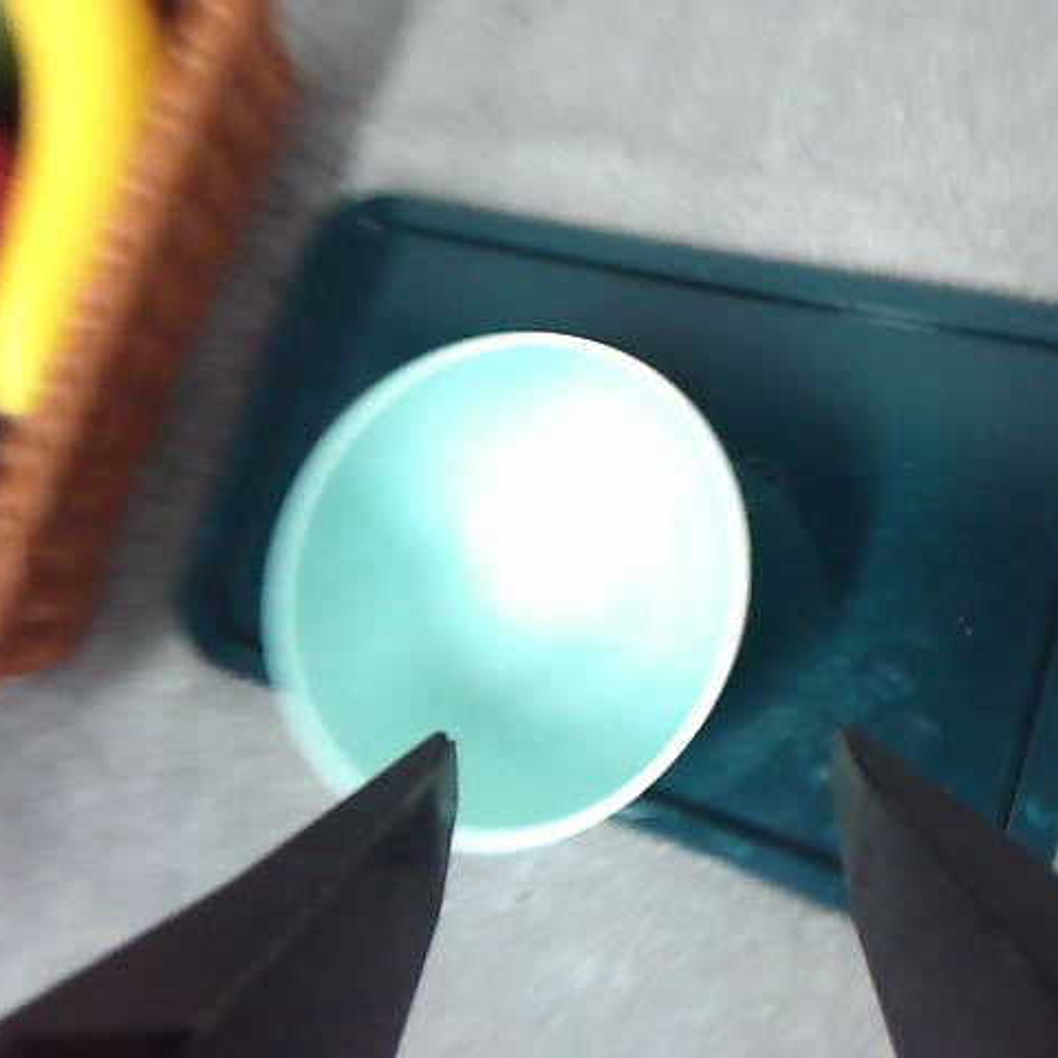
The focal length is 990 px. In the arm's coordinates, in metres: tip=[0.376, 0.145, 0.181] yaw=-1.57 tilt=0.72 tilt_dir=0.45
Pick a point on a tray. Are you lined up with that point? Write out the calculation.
Tray: at (946, 450)
Going straight down, the gripper lands at: (840, 780)
Error right in the picture ≈ 0.032 m
Error up in the picture ≈ 0.084 m
Picture right, in the arm's axes = (cos(yaw), sin(yaw)) = (cos(-1.57), sin(-1.57)) = (0.001, -1.000)
Picture up, in the arm's axes = (-sin(yaw), cos(yaw)) = (1.000, 0.001)
Move = error right × picture right + error up × picture up = 0.032 × (0.001, -1.000) + 0.084 × (1.000, 0.001) = (0.084, -0.032) m
Goal = tip + move = (0.376, 0.145) + (0.084, -0.032) = (0.460, 0.113) m
Distance to move = √(0.084² + (-0.032)²) = 0.090 m
Lined up (within 0.02 m)? 0.090 ≥ 0.02, so no
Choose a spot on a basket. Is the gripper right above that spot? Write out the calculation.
Basket: at (20, 571)
Going straight down, the gripper lands at: (840, 780)
Error right in the picture ≈ -0.217 m
Error up in the picture ≈ 0.056 m
Picture right, in the arm's axes = (cos(yaw), sin(yaw)) = (cos(-1.57), sin(-1.57)) = (0.001, -1.000)
Picture up, in the arm's axes = (-sin(yaw), cos(yaw)) = (1.000, 0.001)
Move = error right × picture right + error up × picture up = -0.217 × (0.001, -1.000) + 0.056 × (1.000, 0.001) = (0.056, 0.217) m
Goal = tip + move = (0.376, 0.145) + (0.056, 0.217) = (0.432, 0.362) m
Distance to move = √(0.056² + 0.217²) = 0.224 m
Lined up (within 0.02 m)? 0.224 ≥ 0.02, so no
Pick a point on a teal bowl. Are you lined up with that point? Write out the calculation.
Teal bowl: at (505, 571)
Going straight down, the gripper lands at: (840, 780)
Error right in the picture ≈ -0.094 m
Error up in the picture ≈ 0.059 m
Picture right, in the arm's axes = (cos(yaw), sin(yaw)) = (cos(-1.57), sin(-1.57)) = (0.001, -1.000)
Picture up, in the arm's axes = (-sin(yaw), cos(yaw)) = (1.000, 0.001)
Move = error right × picture right + error up × picture up = -0.094 × (0.001, -1.000) + 0.059 × (1.000, 0.001) = (0.059, 0.094) m
Goal = tip + move = (0.376, 0.145) + (0.059, 0.094) = (0.435, 0.239) m
Distance to move = √(0.059² + 0.094²) = 0.111 m
Lined up (within 0.02 m)? 0.111 ≥ 0.02, so no
